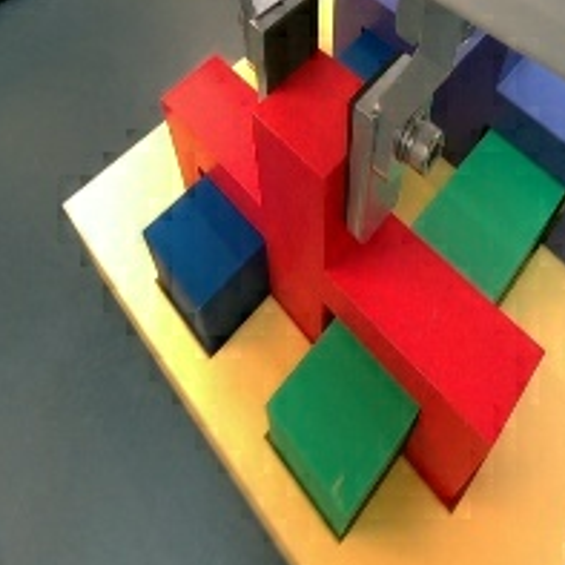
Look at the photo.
**Question:** Point column 24, row 391 is less than 41 cm from camera, true?
**Answer:** yes

**Question:** Estimate the camera's range to point column 190, row 93. Use centimetres. Answer in a sentence.
**Answer:** The z-distance from the camera to point column 190, row 93 is 18.1 cm.

**Question:** Which has the lower depth value, point column 445, row 563 or point column 50, row 219? Answer in a sentence.
**Answer:** Between point column 445, row 563 and point column 50, row 219, the one that comes first in depth is point column 445, row 563.

**Question:** How far would I have to move to get from point column 50, row 219 to point column 276, row 93 in a straight line, in centimetres? Answer in a sentence.
**Answer:** Going straight from point column 50, row 219 to point column 276, row 93 covers 20.7 cm.

**Question:** the depth at point column 130, row 262, in centimetres? Answer in a sentence.
**Answer:** Point column 130, row 262 sits 20.3 cm from the camera.

